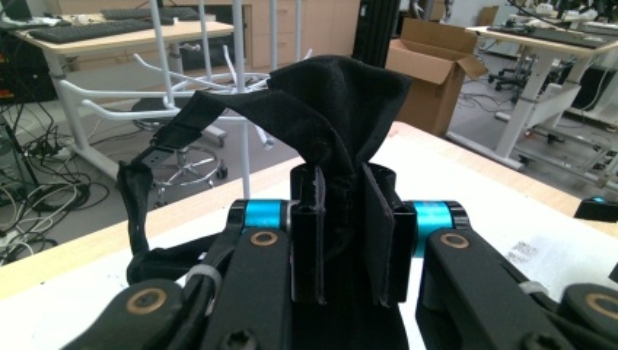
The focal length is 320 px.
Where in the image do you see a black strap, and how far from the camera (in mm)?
(331, 110), 88 mm

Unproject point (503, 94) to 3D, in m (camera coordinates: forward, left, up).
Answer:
(3.283, -2.030, 0.847)

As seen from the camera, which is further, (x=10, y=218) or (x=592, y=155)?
(x=592, y=155)

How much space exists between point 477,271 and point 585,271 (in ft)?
1.481

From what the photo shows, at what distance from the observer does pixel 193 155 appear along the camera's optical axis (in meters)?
1.714

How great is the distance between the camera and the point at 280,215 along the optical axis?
0.084 m

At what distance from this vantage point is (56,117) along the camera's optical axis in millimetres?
1829

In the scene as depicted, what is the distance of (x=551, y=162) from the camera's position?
1967mm

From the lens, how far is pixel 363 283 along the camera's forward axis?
0.284 feet

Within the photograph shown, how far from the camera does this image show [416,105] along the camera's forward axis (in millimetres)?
2069

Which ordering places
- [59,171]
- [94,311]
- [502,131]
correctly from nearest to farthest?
1. [94,311]
2. [59,171]
3. [502,131]

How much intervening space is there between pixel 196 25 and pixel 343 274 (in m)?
1.652

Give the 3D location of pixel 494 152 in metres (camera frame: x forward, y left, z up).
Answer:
(2.021, -1.192, 0.146)

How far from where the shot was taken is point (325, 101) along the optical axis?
0.088 m

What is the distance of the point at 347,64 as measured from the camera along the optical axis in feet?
0.290

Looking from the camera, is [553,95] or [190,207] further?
[553,95]

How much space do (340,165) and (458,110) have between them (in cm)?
303.1

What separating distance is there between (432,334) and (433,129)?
217.2 cm
